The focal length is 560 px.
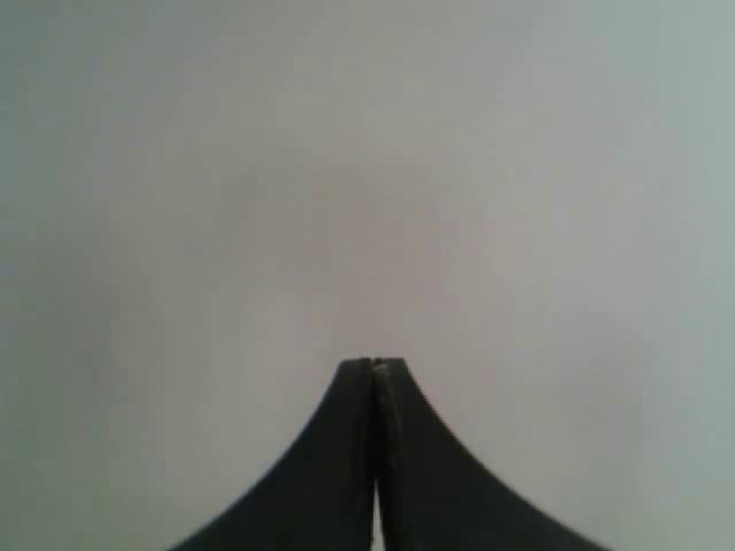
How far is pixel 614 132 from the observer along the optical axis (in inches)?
14.42

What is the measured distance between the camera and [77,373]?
0.365 metres

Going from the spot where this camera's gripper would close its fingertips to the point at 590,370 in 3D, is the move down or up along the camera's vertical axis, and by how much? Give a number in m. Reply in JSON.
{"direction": "down", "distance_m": 0.043}

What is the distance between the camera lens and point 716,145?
0.363 metres

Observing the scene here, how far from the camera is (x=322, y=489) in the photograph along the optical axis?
7.1cm

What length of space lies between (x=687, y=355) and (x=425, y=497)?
34.6 centimetres

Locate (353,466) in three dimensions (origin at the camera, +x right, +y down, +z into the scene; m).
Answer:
(-0.002, 0.030, 0.078)

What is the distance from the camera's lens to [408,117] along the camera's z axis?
0.369 m

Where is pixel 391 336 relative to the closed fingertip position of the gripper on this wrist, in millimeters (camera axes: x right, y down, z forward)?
(15, 23, 240)

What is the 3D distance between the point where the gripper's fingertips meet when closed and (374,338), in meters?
0.241

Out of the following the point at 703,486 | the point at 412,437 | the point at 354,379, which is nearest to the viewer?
the point at 412,437

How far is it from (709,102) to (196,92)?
33.1 cm

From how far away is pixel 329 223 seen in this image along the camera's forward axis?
1.197ft

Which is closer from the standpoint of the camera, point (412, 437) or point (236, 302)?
point (412, 437)

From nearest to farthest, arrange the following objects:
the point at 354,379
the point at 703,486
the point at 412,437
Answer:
the point at 412,437
the point at 354,379
the point at 703,486

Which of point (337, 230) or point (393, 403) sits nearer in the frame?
point (393, 403)

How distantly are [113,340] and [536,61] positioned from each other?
328 millimetres

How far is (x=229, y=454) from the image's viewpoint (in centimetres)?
35.9

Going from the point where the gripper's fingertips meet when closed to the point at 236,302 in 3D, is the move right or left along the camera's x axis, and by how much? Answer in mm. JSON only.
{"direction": "left", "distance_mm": 85}

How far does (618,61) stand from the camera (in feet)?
1.217

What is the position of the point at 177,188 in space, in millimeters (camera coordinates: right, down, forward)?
(-122, -40, 368)

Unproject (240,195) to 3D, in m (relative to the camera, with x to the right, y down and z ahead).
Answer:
(-0.081, -0.036, 0.367)

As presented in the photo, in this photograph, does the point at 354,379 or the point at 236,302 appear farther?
the point at 236,302

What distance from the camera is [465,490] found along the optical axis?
0.070 metres

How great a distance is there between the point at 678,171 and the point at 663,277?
0.068 m

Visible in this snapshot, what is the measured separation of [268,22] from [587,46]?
0.689ft

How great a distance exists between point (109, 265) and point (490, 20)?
0.296m
